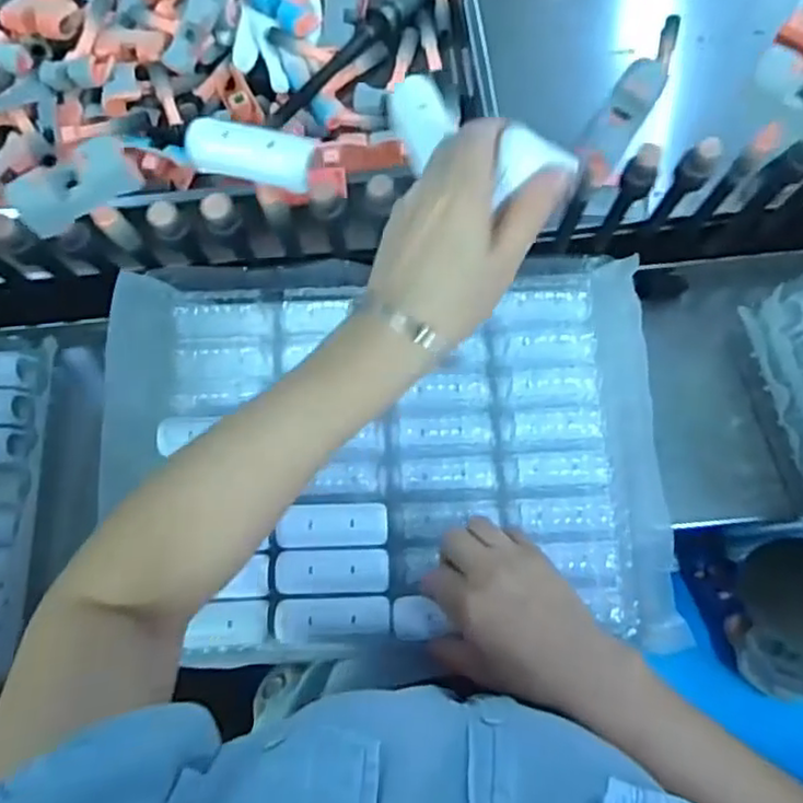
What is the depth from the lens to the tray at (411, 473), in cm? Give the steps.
Edges: (100, 461), (659, 461)
True size parallel to the image plane ≈ 40.0 cm
Apparent size = 659 - 100 = 559 px
Focal length ≈ 720 px
Distance from the camera = focal length · true size / apparent size = 720 · 40.0 / 559 = 51.5 cm
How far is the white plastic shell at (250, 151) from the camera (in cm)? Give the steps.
Edges: (184, 138), (309, 167)
True size parallel to the image plane ≈ 7.8 cm
Apparent size = √((309 - 184)² + (167 - 138)²) = 128 px
Distance from the camera = focal length · true size / apparent size = 720 · 7.8 / 128 = 43.9 cm
